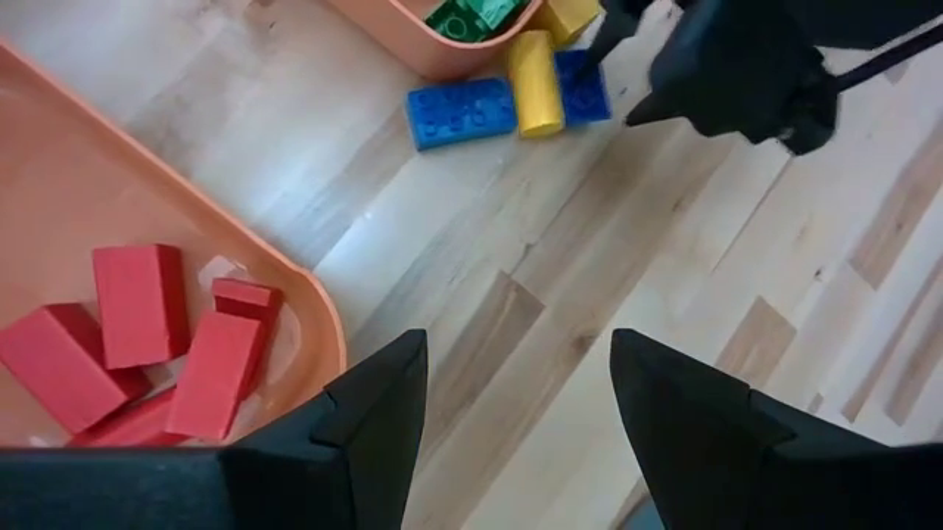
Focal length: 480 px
Q1. If this photo were flipped top-to-bottom, which side of the red block near (x=50, y=343) would the blue block near (x=457, y=112) be on: right or left?
A1. right

Q2. Pushing the blue block near (x=457, y=112) in a straight line until it touches the red block near (x=50, y=343): which way does the blue block near (x=457, y=112) travel in the camera's view, left or right?
A2. left

Q3. In image coordinates where y increases downward, which object has the smaller y value: the red block near (x=50, y=343) or the blue block near (x=457, y=112)?
A3. the blue block

